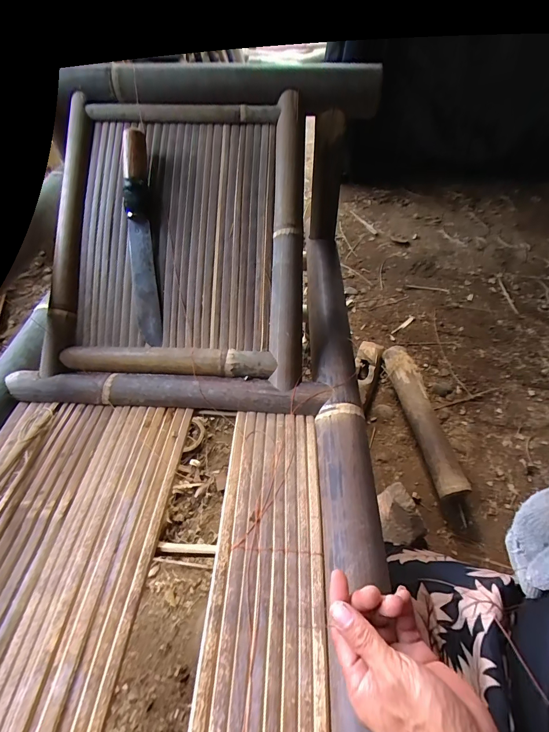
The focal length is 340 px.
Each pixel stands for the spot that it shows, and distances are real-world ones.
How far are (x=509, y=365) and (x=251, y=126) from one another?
905 mm

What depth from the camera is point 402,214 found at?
1461mm

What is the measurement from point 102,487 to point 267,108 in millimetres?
636

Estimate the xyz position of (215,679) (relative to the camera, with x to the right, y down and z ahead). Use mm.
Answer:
(-54, 285, 310)

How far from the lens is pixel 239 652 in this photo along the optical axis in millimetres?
322

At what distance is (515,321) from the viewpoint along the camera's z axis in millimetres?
1077

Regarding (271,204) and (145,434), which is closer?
(145,434)

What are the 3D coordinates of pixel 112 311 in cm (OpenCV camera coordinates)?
(-26.1, -8.7, 54.6)

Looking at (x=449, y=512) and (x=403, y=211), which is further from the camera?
(x=403, y=211)

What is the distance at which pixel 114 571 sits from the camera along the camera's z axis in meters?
0.362

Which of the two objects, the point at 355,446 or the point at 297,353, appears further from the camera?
the point at 297,353

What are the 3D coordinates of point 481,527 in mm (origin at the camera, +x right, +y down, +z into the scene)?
(417, 326, 685)

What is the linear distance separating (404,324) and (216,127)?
0.765 metres

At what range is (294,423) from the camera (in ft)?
1.604

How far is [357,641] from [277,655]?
0.100 m

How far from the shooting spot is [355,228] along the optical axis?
139.7 centimetres

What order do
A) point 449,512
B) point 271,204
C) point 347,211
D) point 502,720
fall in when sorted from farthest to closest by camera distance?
point 347,211, point 449,512, point 271,204, point 502,720

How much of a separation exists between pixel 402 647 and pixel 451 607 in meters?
0.152

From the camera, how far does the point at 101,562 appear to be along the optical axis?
1.195ft

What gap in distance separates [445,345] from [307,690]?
0.922 m

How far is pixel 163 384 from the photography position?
505 millimetres

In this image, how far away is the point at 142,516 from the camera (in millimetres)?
401

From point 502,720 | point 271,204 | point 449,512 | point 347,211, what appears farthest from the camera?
point 347,211
